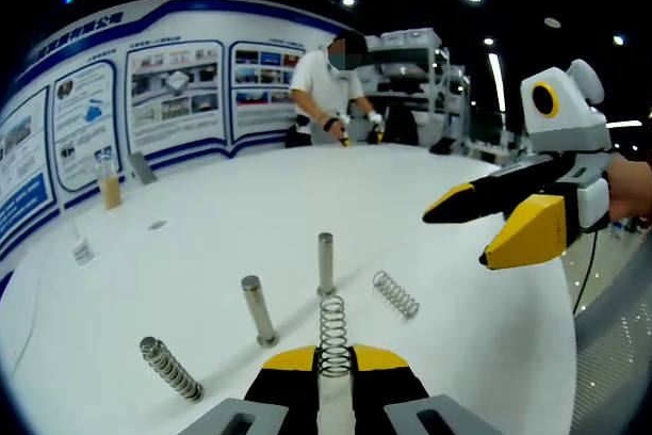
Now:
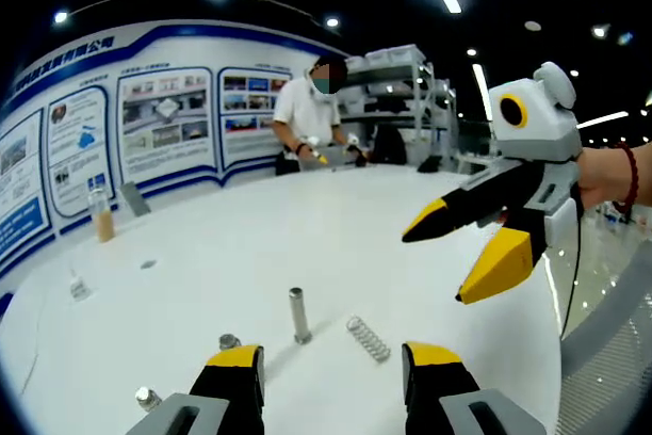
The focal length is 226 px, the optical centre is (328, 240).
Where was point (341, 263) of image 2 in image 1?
[361, 225]
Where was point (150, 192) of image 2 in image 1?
[158, 164]
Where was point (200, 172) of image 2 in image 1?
[209, 144]
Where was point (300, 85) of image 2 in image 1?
[318, 60]
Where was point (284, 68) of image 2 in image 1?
[298, 44]
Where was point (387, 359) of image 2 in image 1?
[414, 316]
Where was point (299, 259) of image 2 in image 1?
[318, 220]
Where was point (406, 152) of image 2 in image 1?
[418, 134]
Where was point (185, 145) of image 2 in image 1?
[195, 117]
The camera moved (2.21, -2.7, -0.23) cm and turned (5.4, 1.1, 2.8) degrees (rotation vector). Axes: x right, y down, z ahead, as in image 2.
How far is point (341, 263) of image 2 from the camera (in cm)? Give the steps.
Same point in image 1: (361, 225)
Lens distortion: small
Corrected for the turn = (361, 225) rotated by (-5.4, -1.1, -2.8) degrees = (356, 245)
Shift in y = 245 - 263 = -18 px
Pixels from centre = 245 - 240 = 5 px
Depth = (focal length * move down - pixels from centre * move ahead) / shift = (226 * (-2.7) - 5 * (-0.23)) / (-18) = (-610.2 - (-1.15)) / (-18) = -609.05 / (-18) = 33.8 cm
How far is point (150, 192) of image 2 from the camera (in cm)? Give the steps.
Same point in image 1: (158, 164)
Lens distortion: too large to triangulate
Depth by eye ≈ 152.0 cm
